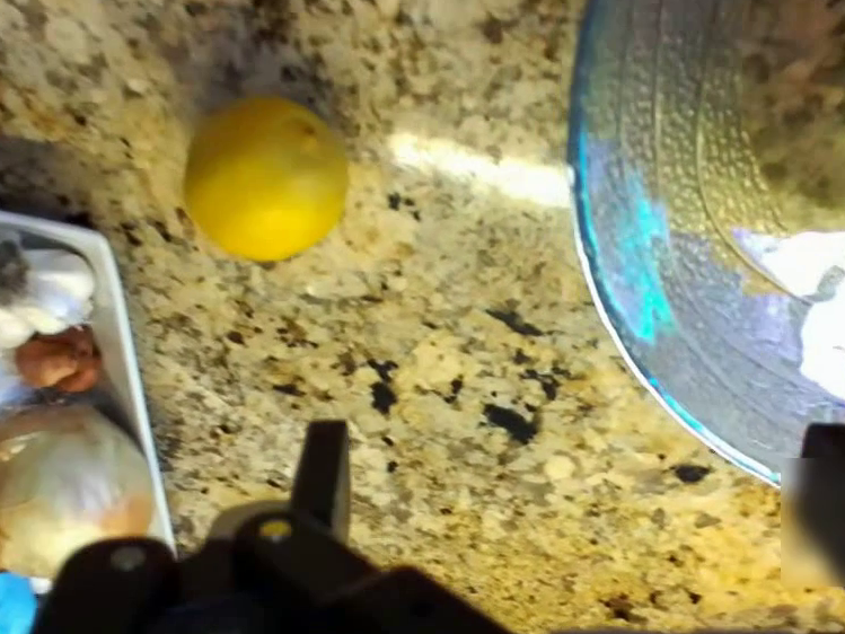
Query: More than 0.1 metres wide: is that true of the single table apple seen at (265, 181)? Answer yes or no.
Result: no
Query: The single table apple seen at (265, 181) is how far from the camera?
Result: Maybe 28.2 centimetres.
